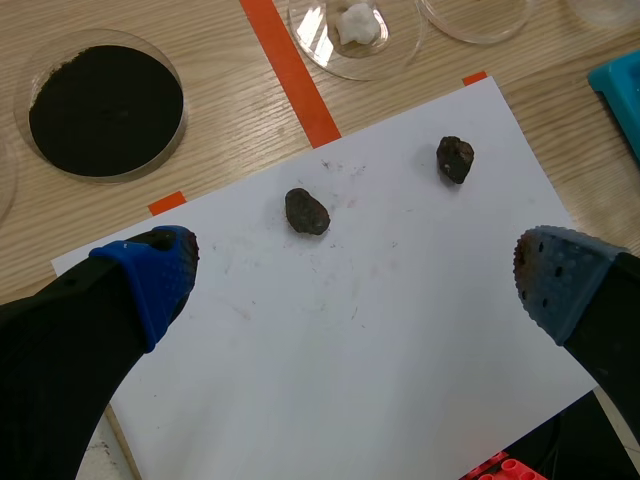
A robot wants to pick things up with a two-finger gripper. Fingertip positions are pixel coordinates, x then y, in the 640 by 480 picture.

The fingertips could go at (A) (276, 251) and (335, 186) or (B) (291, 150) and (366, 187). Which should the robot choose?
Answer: A

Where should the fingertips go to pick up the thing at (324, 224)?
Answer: [[282, 244], [325, 190]]

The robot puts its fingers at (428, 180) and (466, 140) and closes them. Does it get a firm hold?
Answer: Yes

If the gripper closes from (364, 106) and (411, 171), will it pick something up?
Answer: No

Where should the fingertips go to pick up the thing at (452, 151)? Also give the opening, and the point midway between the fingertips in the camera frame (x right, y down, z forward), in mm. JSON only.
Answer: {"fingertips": [[423, 132], [474, 193]], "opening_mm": 50, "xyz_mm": [79, -53, 248]}

